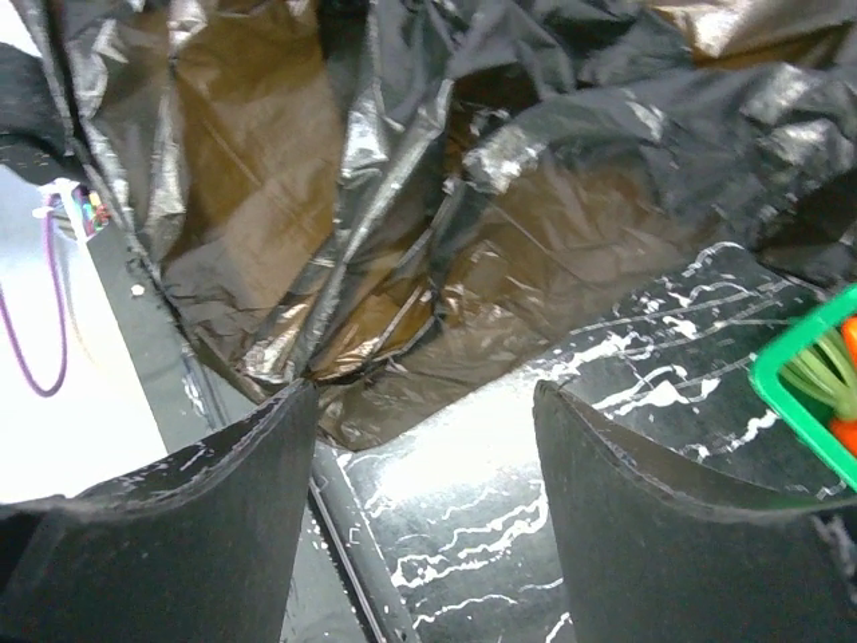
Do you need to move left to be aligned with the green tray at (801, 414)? No.
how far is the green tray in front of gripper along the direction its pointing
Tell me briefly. Something like 0.065 m.
